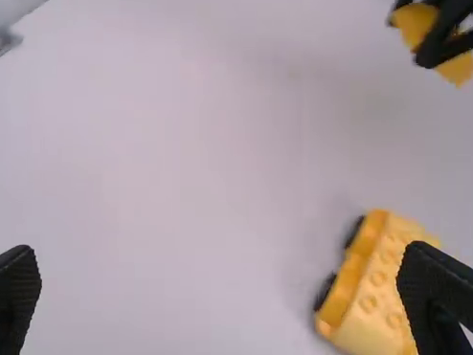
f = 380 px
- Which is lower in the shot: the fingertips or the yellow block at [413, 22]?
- the fingertips
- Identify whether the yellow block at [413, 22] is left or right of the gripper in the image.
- right
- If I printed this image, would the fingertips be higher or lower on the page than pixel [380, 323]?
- higher
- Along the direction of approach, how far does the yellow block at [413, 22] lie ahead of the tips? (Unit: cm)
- approx. 15.4 centimeters
